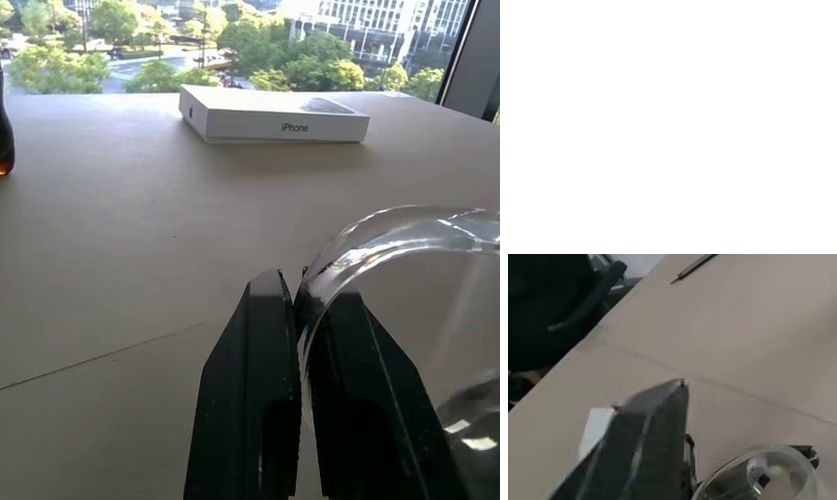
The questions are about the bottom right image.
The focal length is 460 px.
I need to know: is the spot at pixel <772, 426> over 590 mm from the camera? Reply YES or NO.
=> NO.
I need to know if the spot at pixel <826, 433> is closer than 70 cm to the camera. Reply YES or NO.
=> YES.
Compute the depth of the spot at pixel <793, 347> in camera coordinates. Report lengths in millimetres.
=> 428 mm.
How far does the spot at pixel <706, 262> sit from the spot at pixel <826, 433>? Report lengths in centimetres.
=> 41.7 cm.
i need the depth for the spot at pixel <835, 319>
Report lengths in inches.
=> 16.4 in.
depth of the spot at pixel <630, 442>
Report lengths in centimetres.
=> 7.2 cm.
